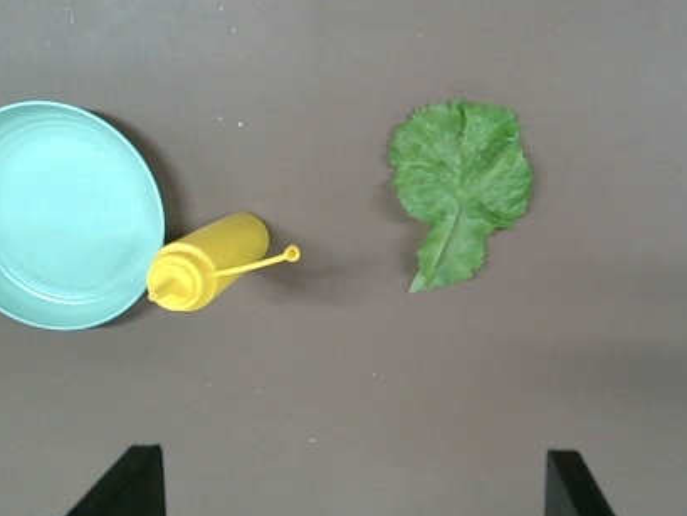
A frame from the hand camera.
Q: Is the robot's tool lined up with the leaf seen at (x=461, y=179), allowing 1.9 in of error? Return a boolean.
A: False
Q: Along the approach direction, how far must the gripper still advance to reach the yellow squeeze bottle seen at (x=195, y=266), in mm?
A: Approx. 266 mm
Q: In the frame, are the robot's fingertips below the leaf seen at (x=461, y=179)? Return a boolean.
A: True
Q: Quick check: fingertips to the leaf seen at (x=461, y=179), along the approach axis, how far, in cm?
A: Approx. 38.3 cm
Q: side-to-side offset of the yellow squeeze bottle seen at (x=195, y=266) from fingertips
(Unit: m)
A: 0.124 m to the left
